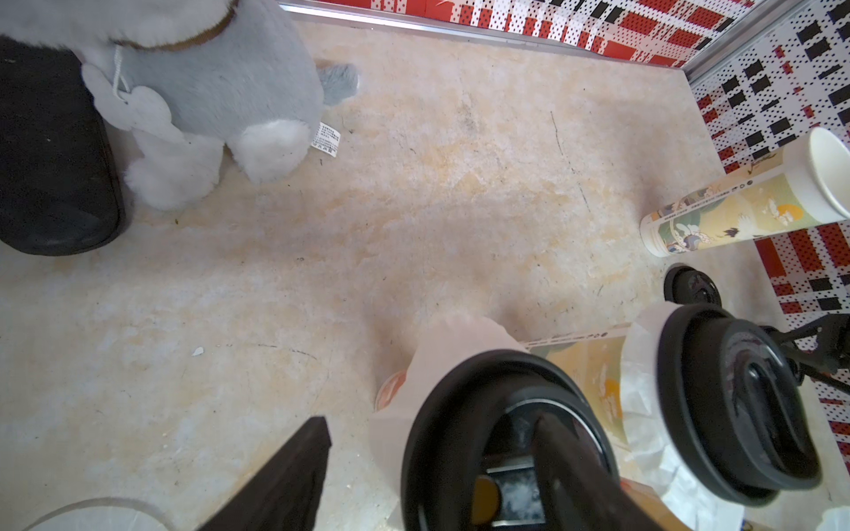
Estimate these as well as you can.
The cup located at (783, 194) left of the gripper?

no

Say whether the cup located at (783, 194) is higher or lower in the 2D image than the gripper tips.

higher

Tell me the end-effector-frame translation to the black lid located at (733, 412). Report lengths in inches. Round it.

right: 5, down: 1, forward: 1

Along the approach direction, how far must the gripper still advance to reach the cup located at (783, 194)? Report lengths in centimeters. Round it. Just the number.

22

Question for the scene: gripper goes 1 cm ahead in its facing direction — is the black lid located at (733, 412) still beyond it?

yes

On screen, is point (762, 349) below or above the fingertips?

above

